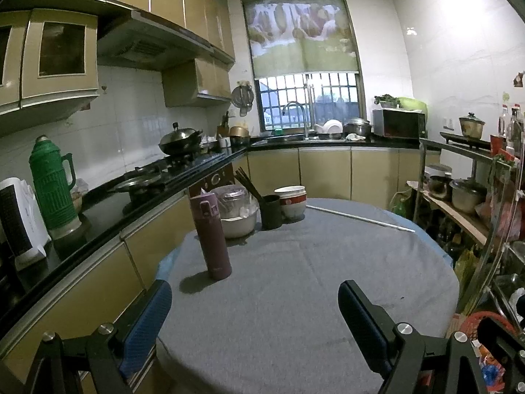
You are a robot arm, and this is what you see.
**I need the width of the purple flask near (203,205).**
about 6.0 cm

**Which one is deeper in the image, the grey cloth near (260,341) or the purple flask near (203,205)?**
the purple flask

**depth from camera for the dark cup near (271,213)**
about 78.0 cm

